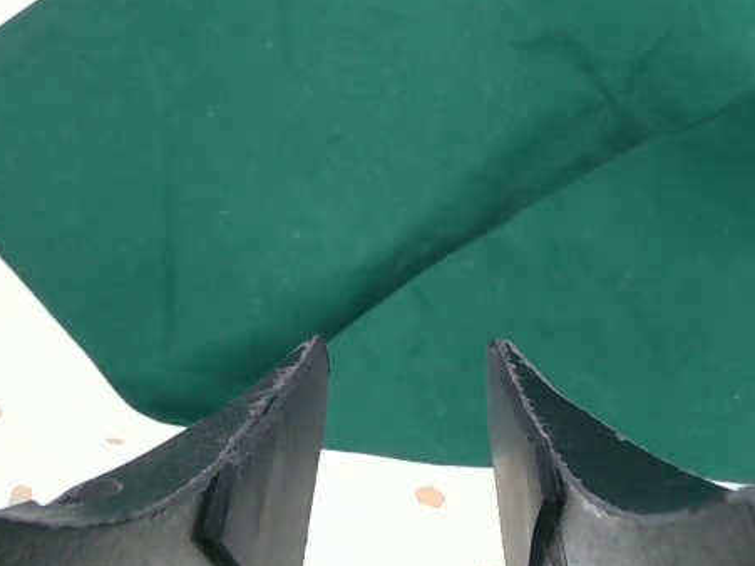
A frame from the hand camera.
Do you know how far the fingertips are from the green cloth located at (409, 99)? (Unit: inches) Format: JSON
=> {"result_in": 8.5}
